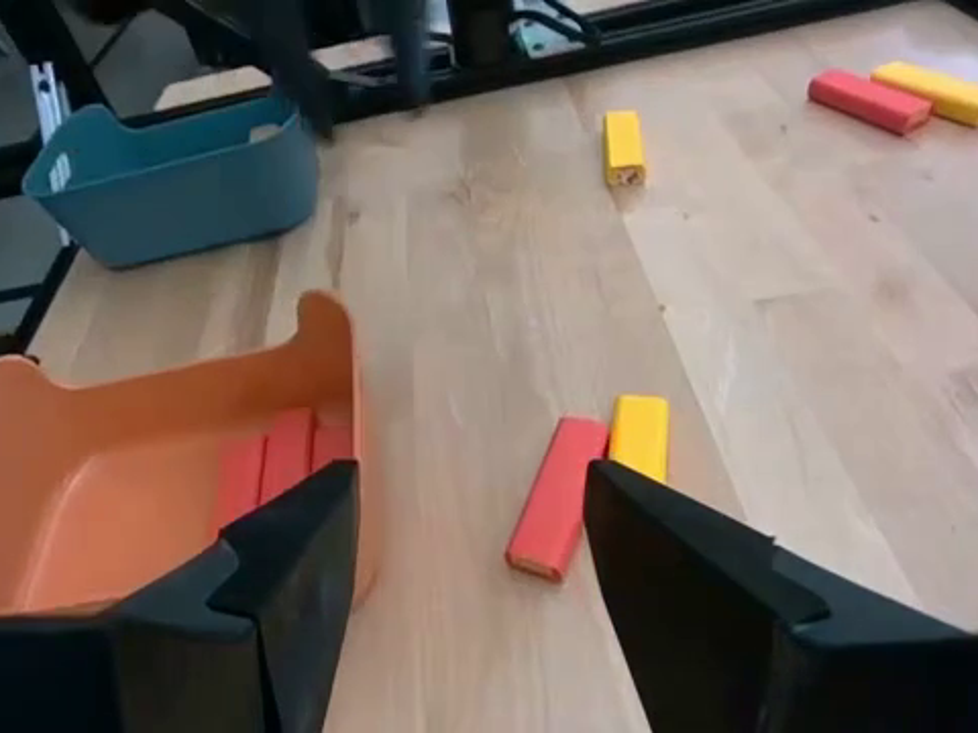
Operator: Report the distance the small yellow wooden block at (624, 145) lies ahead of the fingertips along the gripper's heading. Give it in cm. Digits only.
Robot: 38.6
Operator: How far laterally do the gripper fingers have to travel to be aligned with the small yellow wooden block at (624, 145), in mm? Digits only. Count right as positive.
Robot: 132
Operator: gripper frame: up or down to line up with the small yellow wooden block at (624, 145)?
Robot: up
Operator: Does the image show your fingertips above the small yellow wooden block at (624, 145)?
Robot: no
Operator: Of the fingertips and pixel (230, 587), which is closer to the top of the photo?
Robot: the fingertips
